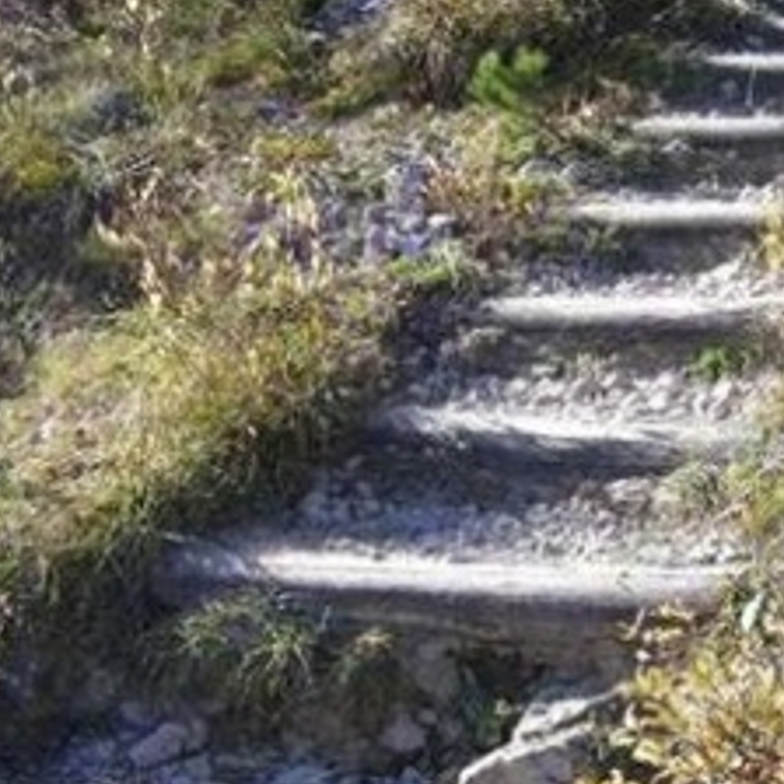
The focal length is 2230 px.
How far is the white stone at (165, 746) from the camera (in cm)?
547.3
